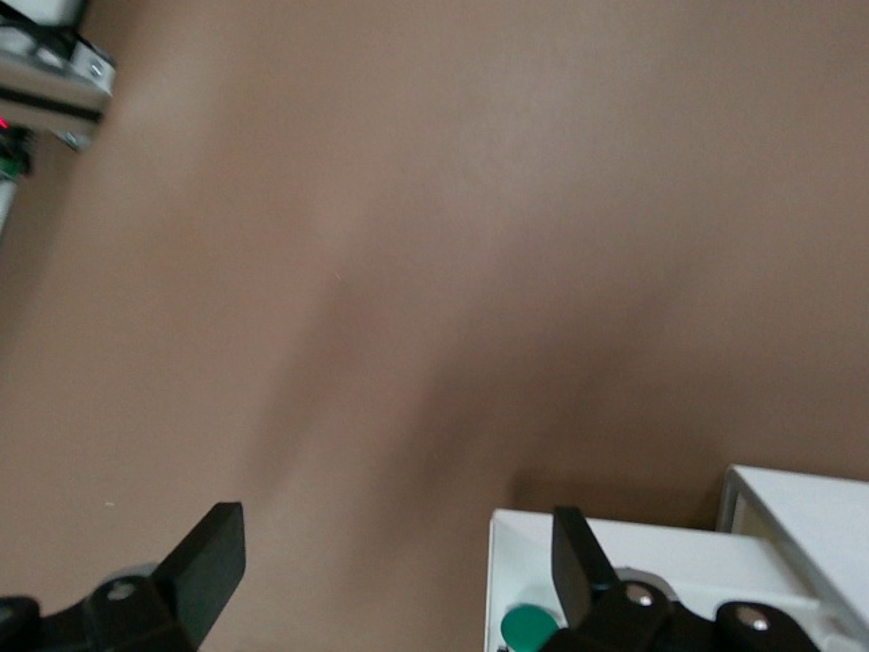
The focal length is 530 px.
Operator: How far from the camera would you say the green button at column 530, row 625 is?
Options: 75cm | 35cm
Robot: 35cm
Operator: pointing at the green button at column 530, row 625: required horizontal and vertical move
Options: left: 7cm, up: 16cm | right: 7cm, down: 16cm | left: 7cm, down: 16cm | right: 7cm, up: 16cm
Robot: right: 7cm, down: 16cm
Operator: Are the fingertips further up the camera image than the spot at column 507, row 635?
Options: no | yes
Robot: yes
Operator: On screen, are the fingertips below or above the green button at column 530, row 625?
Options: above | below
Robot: above
